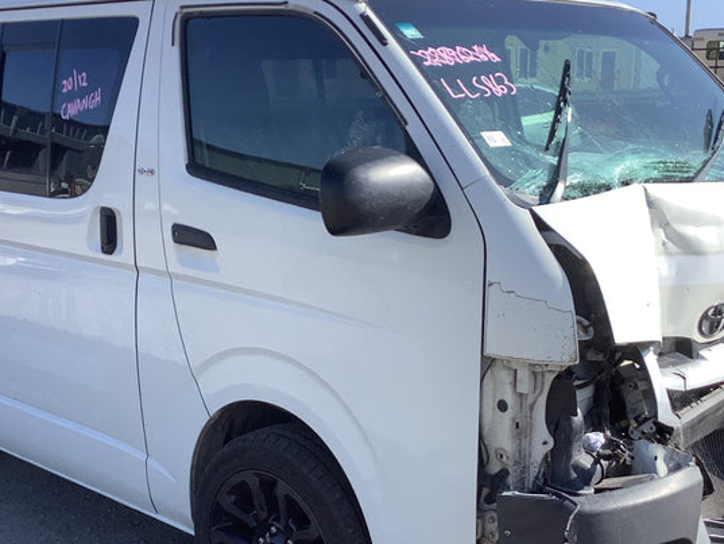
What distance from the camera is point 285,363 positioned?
341 centimetres

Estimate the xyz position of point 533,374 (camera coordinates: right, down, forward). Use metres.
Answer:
(0.45, 0.27, 2.85)

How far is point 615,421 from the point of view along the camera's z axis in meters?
3.08

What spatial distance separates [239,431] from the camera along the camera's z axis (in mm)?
3769

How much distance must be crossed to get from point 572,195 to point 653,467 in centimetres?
78

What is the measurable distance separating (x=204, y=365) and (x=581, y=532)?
147 centimetres

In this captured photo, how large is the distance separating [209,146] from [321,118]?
0.46m

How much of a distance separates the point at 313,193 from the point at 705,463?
5.04 ft

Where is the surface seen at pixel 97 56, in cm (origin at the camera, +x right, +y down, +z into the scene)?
(-97, -79, 404)

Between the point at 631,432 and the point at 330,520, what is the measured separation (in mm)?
936

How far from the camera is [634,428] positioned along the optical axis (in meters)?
3.05

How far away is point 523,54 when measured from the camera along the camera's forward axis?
3.57m

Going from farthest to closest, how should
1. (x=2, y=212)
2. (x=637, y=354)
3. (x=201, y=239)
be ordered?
1. (x=2, y=212)
2. (x=201, y=239)
3. (x=637, y=354)

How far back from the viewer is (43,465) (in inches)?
182

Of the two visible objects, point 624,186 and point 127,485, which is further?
point 127,485

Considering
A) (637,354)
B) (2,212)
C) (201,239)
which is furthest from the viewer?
(2,212)

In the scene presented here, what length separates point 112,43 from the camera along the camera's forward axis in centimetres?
399

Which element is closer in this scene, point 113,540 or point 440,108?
point 440,108

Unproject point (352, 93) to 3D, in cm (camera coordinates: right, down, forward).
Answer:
(-3, -52, 326)

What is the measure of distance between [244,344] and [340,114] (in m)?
0.79

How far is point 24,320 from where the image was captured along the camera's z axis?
14.6 feet

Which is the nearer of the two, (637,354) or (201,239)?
(637,354)

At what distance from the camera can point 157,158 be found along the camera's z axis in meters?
3.74
